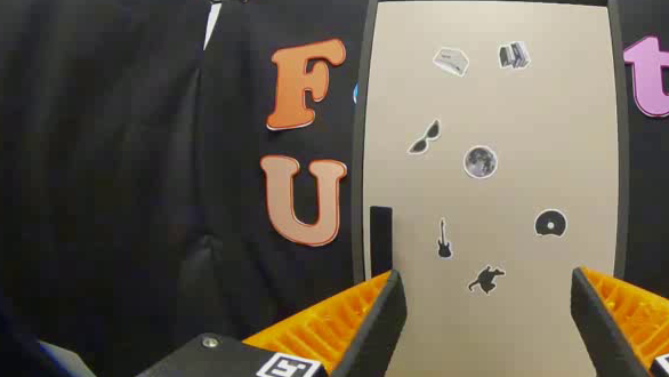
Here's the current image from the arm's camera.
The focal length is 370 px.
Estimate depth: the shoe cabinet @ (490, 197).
44.8 centimetres
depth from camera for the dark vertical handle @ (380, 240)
47.6 centimetres
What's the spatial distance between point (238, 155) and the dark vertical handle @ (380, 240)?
90.3 centimetres
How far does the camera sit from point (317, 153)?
114.0 centimetres
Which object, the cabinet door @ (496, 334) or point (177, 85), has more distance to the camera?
Point (177, 85)
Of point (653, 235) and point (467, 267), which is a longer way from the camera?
Point (653, 235)
